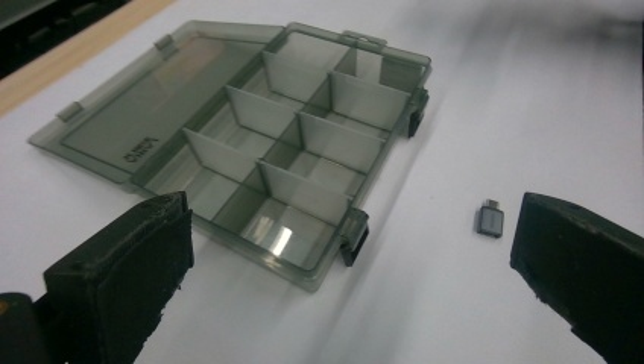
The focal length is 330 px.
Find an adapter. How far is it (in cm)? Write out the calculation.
Location: (491, 220)
Edges: (476, 218), (503, 218)
Apparent size = 503 − 476 = 27 px
Real size ≈ 1.7 cm
Distance = focal length × real size / apparent size = 330 × 1.7 / 27 = 20.8 cm
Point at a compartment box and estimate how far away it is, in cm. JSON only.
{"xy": [251, 143], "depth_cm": 26.7}
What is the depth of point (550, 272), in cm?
7.7
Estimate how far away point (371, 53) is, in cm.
27.7
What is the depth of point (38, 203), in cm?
24.3
